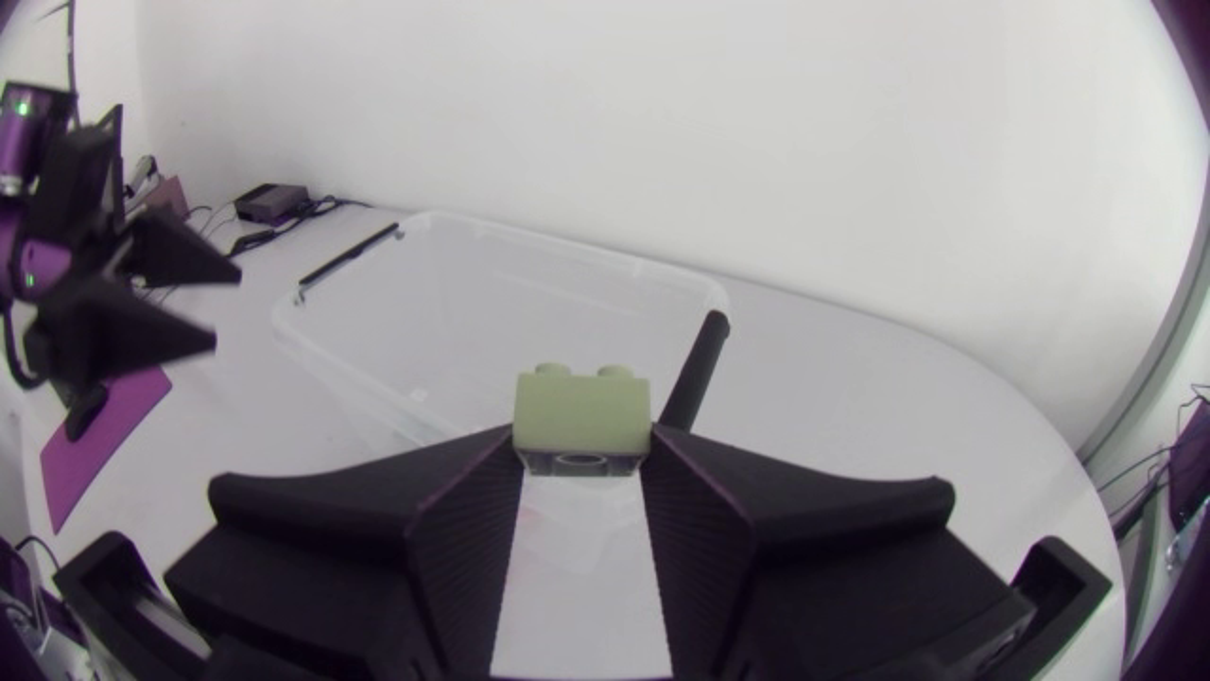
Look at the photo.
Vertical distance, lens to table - 13in.
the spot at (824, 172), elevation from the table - 7in.
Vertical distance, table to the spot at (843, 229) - 5in.
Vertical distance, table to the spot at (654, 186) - 4in.
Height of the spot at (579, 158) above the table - 5in.
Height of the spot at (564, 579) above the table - 0in.
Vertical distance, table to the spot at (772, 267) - 1in.
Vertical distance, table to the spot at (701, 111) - 9in.
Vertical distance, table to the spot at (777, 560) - 11in.
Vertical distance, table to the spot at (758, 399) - 0in.
